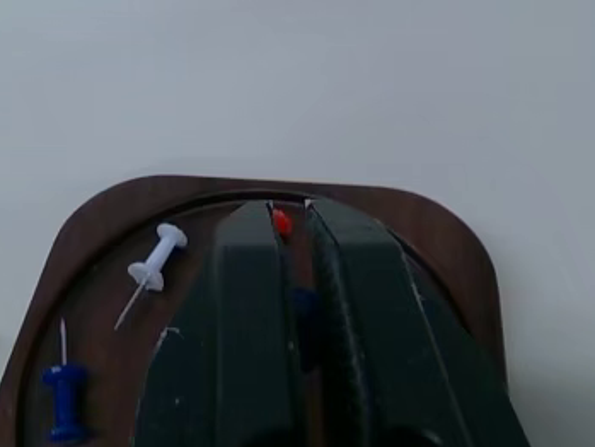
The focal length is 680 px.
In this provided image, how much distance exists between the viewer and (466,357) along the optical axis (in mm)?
66

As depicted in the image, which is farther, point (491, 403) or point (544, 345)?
point (544, 345)

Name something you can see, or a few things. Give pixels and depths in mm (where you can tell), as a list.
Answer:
- tray [450, 265]: 137 mm
- red pushpin [282, 219]
- white pushpin [155, 261]: 139 mm

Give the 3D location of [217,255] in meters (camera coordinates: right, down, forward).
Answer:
(-0.009, 0.003, 0.076)

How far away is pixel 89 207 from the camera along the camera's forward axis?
0.147 m

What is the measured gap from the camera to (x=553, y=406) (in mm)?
127

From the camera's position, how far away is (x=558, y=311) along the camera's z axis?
5.45 inches

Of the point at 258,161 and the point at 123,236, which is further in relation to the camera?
the point at 258,161

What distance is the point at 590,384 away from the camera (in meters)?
0.130

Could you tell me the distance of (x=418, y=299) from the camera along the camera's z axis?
0.071 meters

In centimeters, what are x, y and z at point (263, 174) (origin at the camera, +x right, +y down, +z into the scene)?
(-0.8, -1.2, 16.2)

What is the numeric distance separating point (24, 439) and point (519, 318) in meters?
0.096

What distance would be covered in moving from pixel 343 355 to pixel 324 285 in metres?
0.011

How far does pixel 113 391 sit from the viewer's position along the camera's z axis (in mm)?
127

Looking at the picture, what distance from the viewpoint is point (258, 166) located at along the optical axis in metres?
0.164

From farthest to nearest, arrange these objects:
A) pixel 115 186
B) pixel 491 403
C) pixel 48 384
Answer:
pixel 115 186 → pixel 48 384 → pixel 491 403

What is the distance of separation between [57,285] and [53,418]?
0.027m
